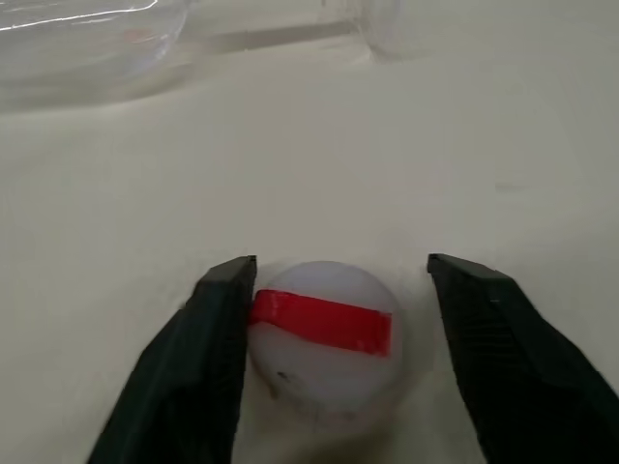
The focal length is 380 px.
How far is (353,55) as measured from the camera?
0.18 meters

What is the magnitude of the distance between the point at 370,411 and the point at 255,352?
0.094 ft

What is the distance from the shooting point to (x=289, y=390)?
8.1cm

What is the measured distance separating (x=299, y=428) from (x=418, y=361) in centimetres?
3.1

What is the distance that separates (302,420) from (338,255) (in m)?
0.04

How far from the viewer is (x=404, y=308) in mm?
98

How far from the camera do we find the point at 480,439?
71 millimetres

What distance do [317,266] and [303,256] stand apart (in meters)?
0.01

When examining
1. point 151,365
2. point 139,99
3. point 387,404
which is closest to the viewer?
point 151,365

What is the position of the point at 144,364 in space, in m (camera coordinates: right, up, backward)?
(-0.027, -0.022, -0.063)

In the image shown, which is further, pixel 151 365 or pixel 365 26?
pixel 365 26

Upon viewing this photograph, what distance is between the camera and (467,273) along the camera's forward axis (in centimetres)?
8.0

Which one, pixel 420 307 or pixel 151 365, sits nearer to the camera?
pixel 151 365

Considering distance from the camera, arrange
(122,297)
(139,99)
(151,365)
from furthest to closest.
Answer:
(139,99) → (122,297) → (151,365)

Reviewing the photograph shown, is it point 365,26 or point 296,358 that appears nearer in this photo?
point 296,358

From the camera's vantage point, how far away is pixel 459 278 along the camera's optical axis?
3.22 inches

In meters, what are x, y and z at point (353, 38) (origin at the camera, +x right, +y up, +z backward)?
(0.025, 0.099, -0.193)

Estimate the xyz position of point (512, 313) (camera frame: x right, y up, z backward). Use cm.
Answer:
(3.7, -1.5, -6.8)

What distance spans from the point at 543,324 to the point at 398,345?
0.102 feet

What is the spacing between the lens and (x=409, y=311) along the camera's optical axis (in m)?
0.10

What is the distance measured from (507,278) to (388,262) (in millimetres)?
36

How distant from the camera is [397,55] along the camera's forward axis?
18.4 centimetres

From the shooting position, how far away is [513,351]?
0.211 feet
